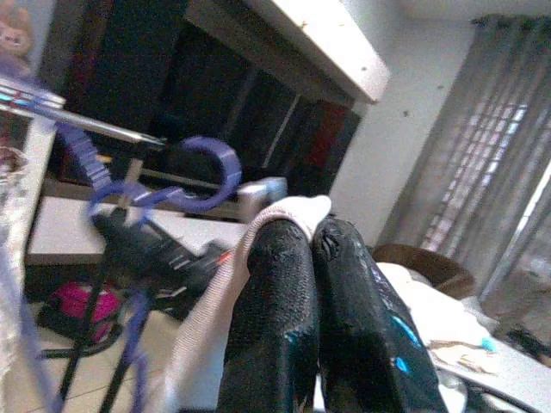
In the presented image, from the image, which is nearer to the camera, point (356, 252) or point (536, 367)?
point (356, 252)

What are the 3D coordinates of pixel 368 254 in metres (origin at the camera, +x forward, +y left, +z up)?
(0.079, -0.020, -0.011)

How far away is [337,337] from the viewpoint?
0.200 ft

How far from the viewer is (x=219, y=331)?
106 millimetres

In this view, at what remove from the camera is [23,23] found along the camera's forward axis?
3.054 feet

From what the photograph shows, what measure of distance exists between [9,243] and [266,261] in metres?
0.717

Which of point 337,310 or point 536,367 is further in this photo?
point 536,367

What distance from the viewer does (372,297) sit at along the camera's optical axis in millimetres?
64

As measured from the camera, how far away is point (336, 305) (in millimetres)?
65

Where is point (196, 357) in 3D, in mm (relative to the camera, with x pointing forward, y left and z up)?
(110, 26, -47)

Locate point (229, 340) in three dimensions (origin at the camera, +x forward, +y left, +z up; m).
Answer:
(0.063, 0.009, -0.024)

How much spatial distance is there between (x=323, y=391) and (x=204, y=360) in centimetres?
5.5

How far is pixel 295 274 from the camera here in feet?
0.212

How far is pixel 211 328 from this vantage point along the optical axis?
10.7 cm

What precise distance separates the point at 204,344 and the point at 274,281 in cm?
5.8

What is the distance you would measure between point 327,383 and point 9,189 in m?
0.694

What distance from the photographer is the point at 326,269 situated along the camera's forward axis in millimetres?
73

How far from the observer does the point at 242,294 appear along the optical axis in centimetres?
6.7
